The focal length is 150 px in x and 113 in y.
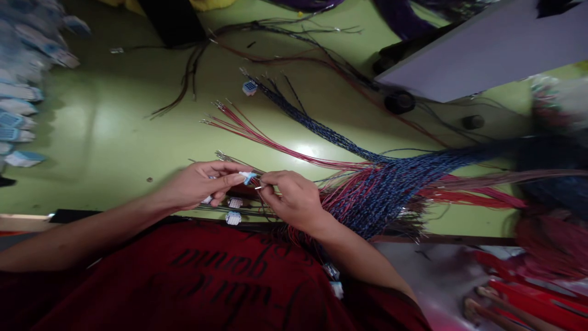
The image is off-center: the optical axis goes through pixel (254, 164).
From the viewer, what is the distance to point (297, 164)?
0.471 metres

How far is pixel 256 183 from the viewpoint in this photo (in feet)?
0.691

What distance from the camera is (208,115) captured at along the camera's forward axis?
0.872ft

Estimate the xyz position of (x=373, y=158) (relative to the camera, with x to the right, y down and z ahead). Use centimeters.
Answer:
(26.9, -1.8, 32.7)

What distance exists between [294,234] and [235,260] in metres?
0.133

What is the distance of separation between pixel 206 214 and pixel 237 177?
0.123 meters

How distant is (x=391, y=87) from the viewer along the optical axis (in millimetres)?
345

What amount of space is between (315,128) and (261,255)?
303 mm

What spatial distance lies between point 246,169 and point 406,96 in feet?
1.484

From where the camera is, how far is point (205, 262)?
0.522 feet

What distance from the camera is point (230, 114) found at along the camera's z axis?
27.2 cm

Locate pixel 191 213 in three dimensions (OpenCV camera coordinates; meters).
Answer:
(-0.108, 0.113, 0.252)

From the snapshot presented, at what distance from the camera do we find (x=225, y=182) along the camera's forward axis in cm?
19.3

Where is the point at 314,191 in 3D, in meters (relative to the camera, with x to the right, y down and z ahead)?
(0.074, 0.043, 0.178)

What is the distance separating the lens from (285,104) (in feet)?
0.946

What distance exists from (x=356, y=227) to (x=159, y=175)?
1.263 ft

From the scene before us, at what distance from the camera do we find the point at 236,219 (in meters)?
0.245
